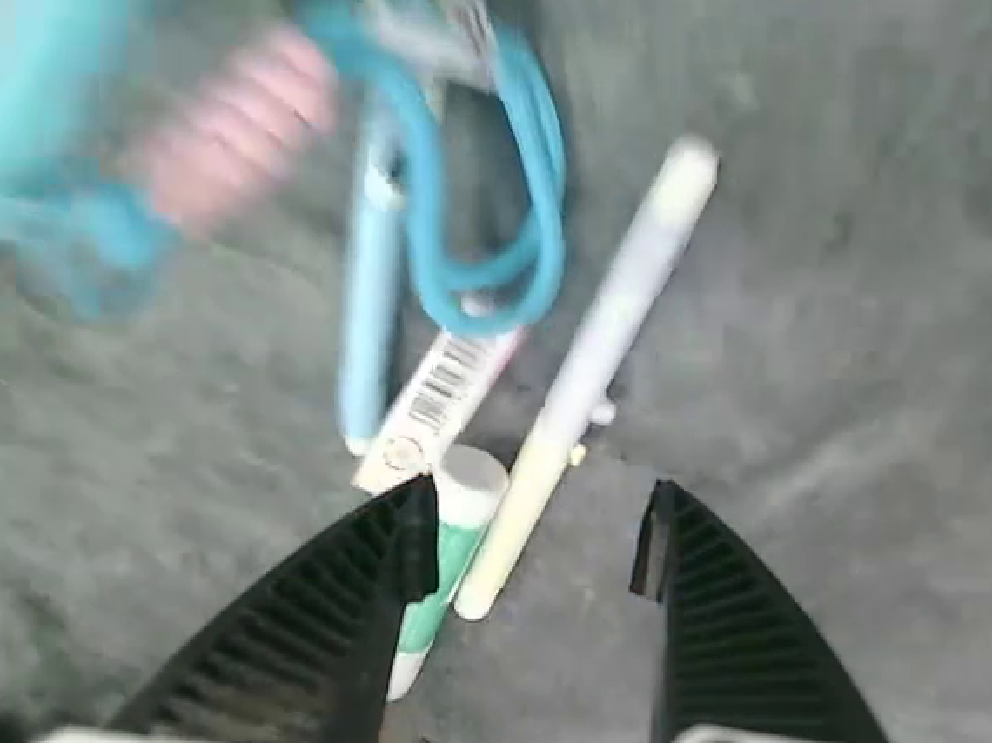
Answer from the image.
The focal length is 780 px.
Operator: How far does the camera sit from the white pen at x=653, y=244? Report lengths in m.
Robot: 0.174
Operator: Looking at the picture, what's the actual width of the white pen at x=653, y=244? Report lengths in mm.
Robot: 12
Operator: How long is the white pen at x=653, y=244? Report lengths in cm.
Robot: 13.9
